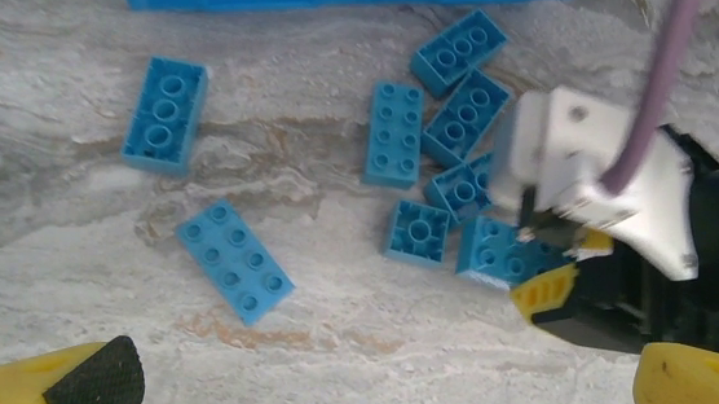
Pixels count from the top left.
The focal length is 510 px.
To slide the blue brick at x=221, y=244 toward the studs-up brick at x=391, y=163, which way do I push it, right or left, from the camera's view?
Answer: Right.
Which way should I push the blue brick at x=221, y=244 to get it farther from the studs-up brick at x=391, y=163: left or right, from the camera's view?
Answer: Left.
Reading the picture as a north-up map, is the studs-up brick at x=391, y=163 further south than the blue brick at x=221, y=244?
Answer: No.
